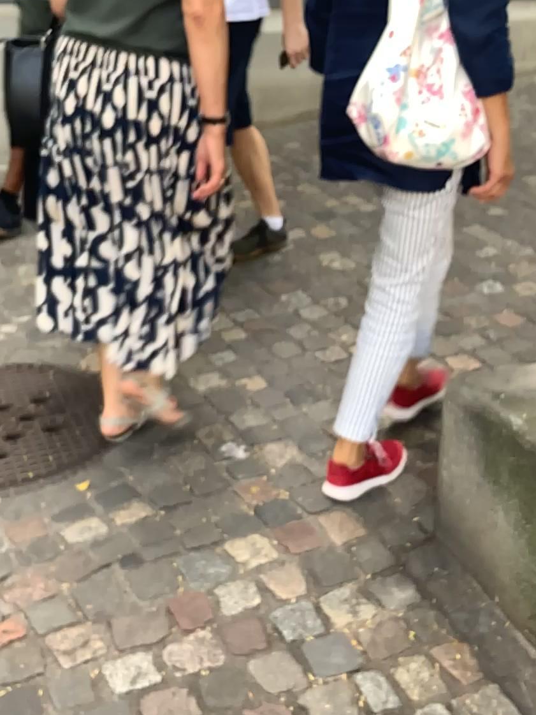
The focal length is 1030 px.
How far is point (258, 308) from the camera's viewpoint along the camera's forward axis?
3412 mm

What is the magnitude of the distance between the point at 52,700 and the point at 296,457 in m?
0.93

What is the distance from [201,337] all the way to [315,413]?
0.60 m

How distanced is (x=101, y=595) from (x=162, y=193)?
0.89m

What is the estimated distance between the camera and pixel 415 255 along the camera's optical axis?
219 centimetres

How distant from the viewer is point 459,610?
6.84ft

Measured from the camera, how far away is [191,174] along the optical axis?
235 centimetres

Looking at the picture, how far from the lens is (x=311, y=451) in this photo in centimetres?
260

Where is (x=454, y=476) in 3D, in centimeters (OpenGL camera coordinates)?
(40, -25, -218)

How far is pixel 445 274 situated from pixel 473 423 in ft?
5.33

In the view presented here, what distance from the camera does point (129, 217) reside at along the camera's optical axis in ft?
7.76

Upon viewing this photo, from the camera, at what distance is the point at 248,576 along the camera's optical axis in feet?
7.15

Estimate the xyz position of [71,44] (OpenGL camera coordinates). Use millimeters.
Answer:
(-424, 675, -2263)

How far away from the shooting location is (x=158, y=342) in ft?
8.22

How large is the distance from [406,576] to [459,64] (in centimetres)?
105

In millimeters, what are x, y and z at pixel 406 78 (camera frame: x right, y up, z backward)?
(248, 497, -1840)

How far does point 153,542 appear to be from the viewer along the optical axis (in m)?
2.28
